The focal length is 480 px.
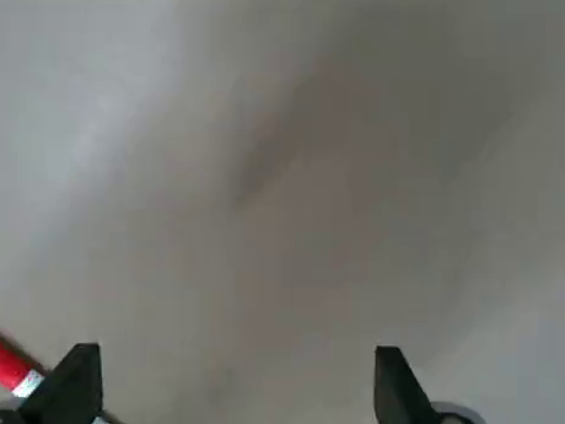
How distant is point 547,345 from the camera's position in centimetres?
27.7

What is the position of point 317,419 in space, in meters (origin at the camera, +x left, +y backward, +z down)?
(-0.020, -0.284, 0.122)

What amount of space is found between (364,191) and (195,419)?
0.541 ft

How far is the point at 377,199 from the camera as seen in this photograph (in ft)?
0.790

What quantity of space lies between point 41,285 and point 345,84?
0.185m

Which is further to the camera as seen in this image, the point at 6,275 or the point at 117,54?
the point at 6,275

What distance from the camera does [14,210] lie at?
0.756 feet

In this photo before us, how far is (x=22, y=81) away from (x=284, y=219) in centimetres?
13.9

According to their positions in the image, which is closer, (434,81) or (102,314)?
(434,81)

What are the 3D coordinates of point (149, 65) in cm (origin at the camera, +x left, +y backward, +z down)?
(6.1, -21.2, -6.6)

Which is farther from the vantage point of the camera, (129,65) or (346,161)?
(346,161)

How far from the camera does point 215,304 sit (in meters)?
0.255

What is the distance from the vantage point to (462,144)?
0.234 metres

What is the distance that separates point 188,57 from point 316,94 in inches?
2.40

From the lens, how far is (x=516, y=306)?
0.267 m

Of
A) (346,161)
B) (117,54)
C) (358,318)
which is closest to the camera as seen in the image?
(117,54)

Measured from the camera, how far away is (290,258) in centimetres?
24.9

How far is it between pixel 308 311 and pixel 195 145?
0.107 m

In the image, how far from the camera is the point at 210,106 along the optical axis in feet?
0.723

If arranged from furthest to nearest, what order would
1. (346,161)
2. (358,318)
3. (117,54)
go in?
(358,318), (346,161), (117,54)

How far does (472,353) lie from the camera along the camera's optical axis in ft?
0.903

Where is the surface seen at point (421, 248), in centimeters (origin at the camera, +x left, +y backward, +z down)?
(-7.2, -25.1, 1.9)

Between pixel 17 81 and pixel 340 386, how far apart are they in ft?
0.760
